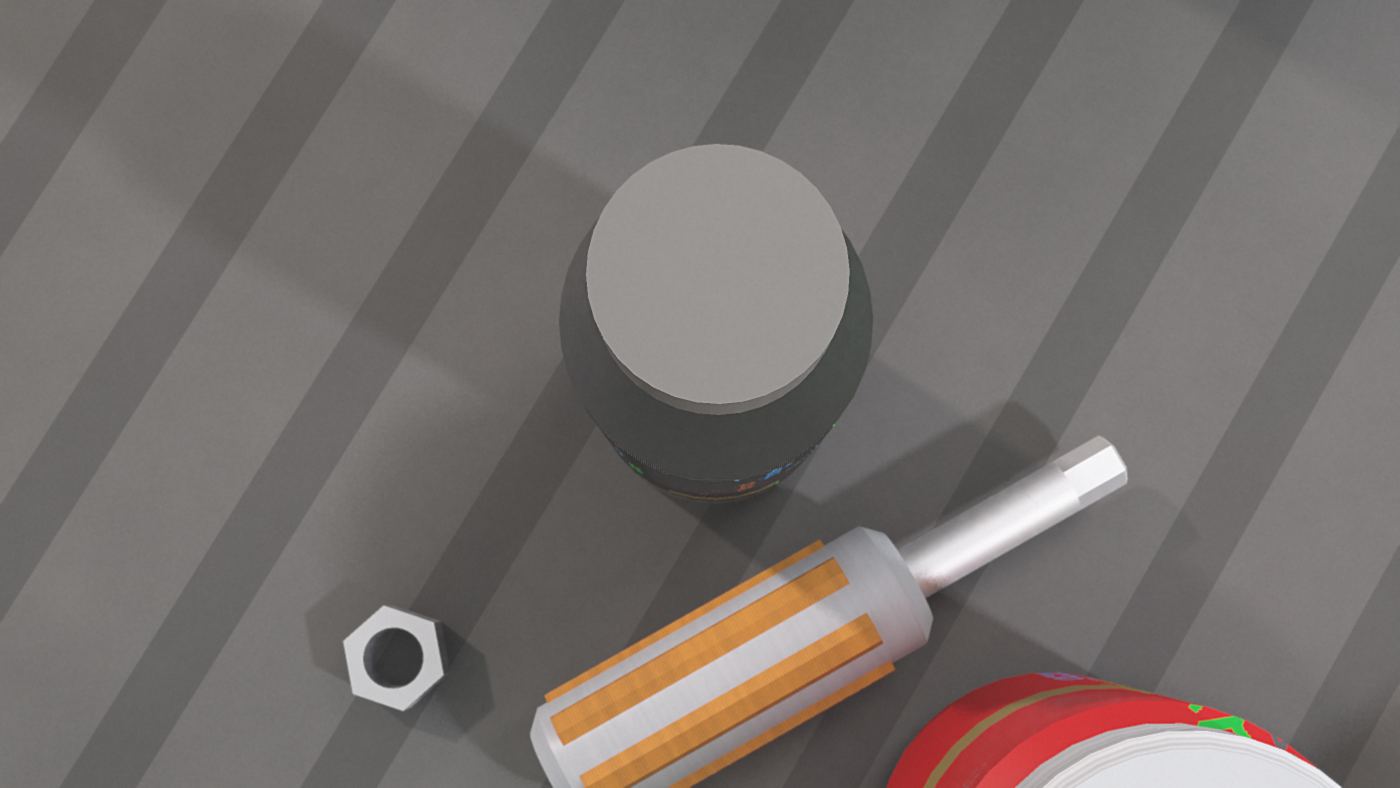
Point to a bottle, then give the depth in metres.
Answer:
[716,322], 0.195 metres

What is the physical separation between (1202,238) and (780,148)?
0.259 feet

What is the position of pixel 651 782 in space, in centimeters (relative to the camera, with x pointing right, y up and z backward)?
(-0.8, -6.4, -28.5)

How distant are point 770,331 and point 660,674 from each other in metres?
0.105

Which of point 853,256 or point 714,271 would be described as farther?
point 853,256

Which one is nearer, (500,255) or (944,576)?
(944,576)

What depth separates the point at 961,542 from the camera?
0.959 ft

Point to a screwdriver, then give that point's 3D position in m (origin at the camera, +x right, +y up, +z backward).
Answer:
(789,640), at (0.015, -0.041, -0.284)

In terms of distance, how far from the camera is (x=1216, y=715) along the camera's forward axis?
0.756 feet

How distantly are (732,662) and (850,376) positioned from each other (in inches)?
2.98

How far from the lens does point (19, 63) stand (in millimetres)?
319

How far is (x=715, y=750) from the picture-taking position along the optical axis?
28.6 cm

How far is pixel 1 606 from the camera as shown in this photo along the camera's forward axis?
1.013 feet

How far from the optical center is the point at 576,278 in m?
0.226

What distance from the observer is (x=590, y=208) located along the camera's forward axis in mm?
316

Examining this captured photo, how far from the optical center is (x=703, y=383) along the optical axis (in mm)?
194

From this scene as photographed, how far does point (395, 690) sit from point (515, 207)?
0.090 meters

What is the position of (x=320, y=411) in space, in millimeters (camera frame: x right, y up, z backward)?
(-69, -3, -312)

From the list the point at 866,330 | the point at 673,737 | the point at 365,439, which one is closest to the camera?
the point at 866,330
